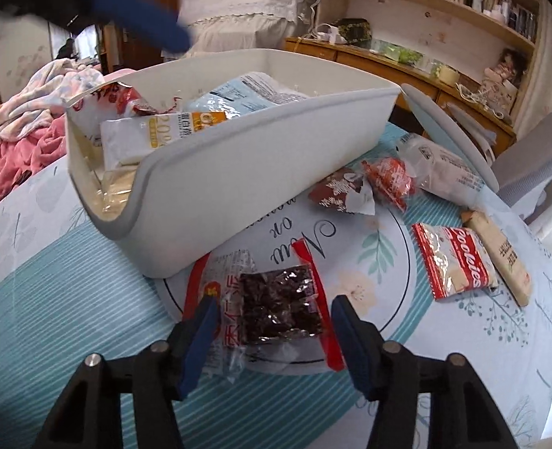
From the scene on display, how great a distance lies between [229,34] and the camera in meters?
1.145

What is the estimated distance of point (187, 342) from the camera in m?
0.075

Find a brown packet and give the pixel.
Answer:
[339, 193]

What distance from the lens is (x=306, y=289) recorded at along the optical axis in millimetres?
118

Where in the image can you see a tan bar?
[502, 257]

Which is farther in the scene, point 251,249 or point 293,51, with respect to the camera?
point 293,51

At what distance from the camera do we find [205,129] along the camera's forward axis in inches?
3.59

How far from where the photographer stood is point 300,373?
0.362 feet

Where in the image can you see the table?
(57, 299)

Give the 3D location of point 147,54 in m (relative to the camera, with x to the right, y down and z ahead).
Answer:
(-1.699, -2.291, 2.276)

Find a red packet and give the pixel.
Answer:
[390,180]

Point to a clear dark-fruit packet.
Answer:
(274, 312)

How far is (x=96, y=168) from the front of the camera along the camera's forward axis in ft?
0.560

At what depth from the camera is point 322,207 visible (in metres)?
0.196

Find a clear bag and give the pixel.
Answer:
(443, 170)

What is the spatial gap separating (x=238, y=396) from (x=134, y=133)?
0.200m

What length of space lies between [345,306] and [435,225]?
0.531ft

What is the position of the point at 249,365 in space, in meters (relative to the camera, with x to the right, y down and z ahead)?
(-0.014, 0.074, 0.112)

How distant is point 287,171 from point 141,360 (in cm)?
13.7

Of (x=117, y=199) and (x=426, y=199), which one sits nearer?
(x=117, y=199)

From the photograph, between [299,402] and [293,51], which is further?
[293,51]

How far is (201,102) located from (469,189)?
1.058ft

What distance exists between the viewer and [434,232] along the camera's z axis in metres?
0.172
